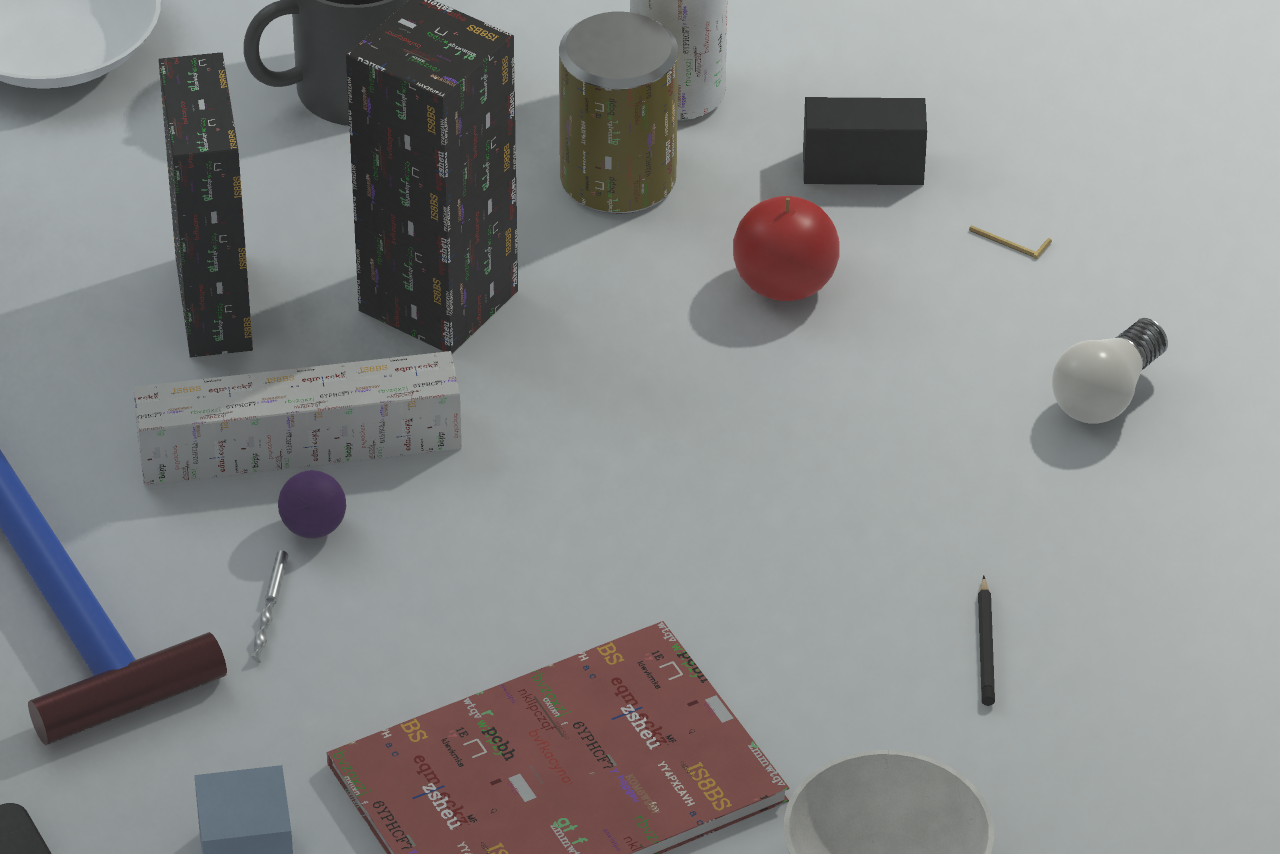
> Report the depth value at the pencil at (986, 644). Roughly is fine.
2.6 m
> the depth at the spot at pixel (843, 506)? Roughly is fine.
2.7 m
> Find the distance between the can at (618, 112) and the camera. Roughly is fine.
2.8 m
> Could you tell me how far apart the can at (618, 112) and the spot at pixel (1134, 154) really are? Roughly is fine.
0.3 m
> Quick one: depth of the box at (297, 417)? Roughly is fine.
2.7 m
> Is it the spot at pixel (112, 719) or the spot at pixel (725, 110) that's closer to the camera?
the spot at pixel (112, 719)
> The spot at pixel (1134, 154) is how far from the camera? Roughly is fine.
3.0 m
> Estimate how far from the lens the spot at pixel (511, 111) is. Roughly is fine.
2.8 m
